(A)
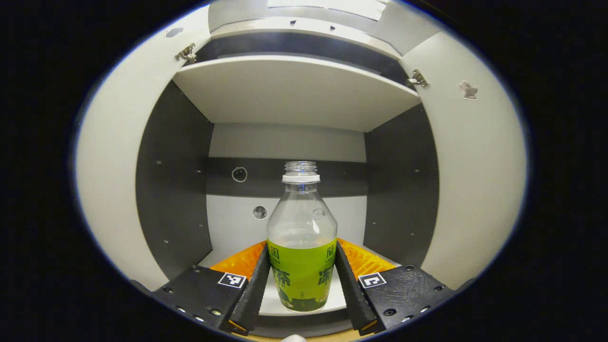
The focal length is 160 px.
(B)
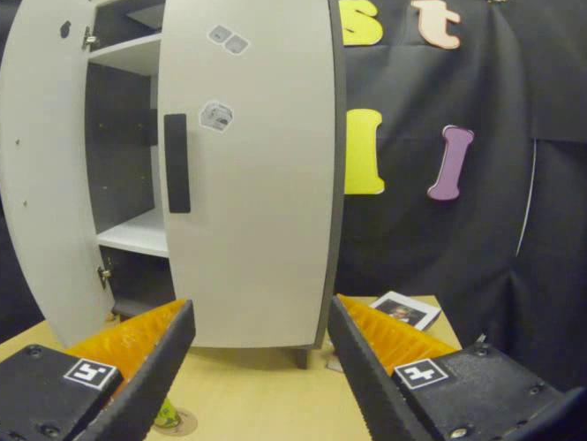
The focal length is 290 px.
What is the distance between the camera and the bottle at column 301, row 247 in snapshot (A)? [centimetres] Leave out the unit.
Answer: 9.8
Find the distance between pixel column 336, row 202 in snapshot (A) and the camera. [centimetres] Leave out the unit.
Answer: 39.3
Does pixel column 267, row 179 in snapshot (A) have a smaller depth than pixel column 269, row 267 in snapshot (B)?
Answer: yes
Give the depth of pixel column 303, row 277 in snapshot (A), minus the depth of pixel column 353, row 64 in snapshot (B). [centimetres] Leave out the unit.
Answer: -68.5
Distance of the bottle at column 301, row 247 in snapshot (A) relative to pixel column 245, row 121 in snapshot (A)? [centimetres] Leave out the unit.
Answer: 38.0
